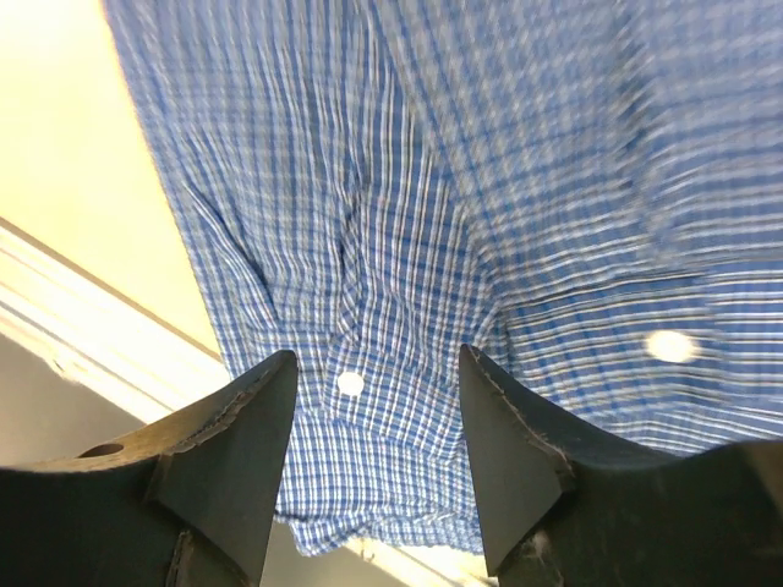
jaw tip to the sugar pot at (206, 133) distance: no sugar pot visible
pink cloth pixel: not in the image
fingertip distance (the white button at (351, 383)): 0.112 meters
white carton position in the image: no white carton in view
